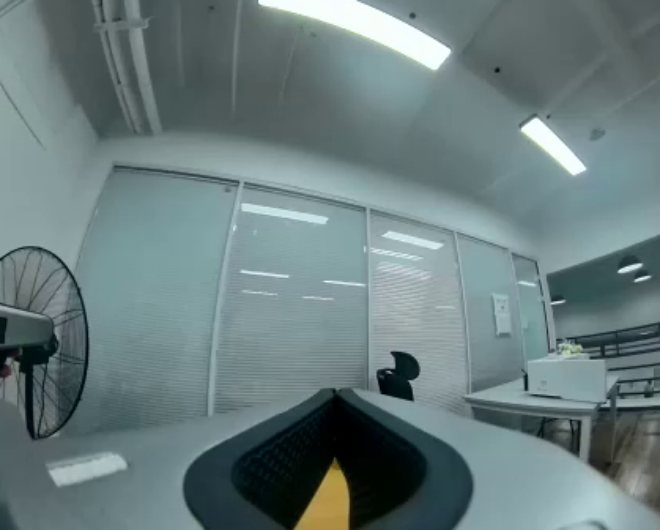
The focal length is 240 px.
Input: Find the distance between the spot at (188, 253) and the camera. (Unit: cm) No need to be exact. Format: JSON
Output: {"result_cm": 149}
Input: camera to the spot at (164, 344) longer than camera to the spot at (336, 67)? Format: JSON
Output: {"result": false}
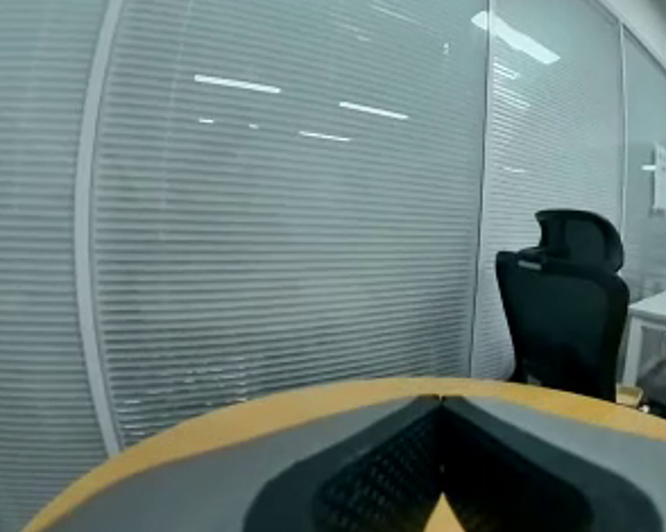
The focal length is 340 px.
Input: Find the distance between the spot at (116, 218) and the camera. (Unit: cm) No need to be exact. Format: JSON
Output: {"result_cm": 72}
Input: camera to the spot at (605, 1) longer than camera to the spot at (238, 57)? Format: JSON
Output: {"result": true}
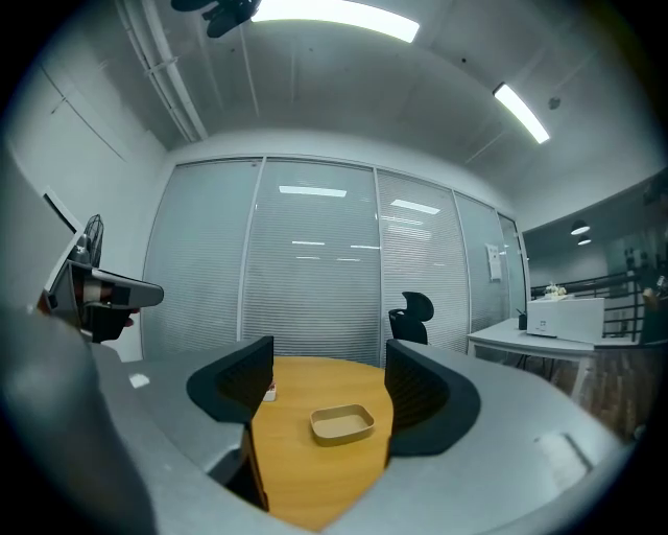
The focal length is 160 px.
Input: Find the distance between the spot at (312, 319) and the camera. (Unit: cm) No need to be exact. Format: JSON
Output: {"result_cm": 109}
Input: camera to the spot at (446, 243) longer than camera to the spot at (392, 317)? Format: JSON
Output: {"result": true}
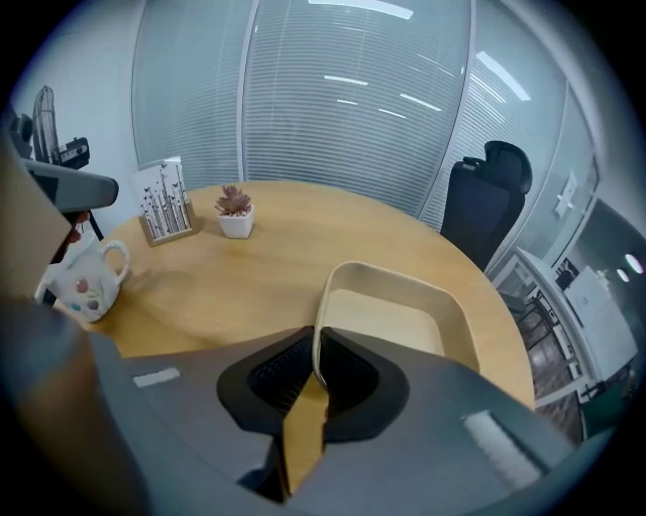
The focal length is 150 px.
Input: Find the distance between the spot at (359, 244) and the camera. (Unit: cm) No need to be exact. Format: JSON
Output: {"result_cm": 29}
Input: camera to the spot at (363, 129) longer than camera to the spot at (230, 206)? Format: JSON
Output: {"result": true}
